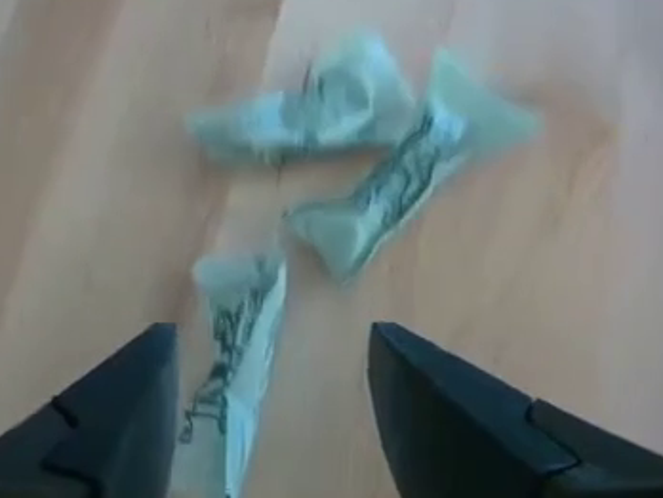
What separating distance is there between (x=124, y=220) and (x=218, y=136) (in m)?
0.030

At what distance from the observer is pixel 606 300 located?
0.483 feet

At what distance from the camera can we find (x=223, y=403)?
11.7cm

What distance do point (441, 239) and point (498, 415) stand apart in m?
0.075

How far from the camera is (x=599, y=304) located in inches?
5.78

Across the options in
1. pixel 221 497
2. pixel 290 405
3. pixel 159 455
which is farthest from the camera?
pixel 290 405

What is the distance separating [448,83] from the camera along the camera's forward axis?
150mm

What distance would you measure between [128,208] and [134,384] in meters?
0.079

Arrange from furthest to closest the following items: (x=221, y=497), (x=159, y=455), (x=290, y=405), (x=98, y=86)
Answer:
(x=98, y=86) → (x=290, y=405) → (x=221, y=497) → (x=159, y=455)

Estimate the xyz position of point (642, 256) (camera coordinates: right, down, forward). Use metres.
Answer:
(0.069, 0.002, 0.152)

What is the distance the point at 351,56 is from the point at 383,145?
2.5 centimetres

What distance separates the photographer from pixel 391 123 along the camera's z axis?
153 millimetres

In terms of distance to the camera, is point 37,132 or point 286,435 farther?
point 37,132

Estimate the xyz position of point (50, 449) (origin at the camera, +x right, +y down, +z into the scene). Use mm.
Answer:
(-28, 20, 58)

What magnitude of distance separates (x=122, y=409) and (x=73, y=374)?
2.80 inches

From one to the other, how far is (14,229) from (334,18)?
0.101m

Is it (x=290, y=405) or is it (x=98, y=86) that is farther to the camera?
(x=98, y=86)

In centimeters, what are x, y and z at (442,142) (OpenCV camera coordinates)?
(2.4, -2.4, 14.6)

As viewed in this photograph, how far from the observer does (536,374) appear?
0.459ft

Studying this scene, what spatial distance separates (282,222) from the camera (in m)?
0.148

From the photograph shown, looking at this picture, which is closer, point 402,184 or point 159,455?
point 159,455

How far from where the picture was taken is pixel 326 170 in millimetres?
153

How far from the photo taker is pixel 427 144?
145 mm
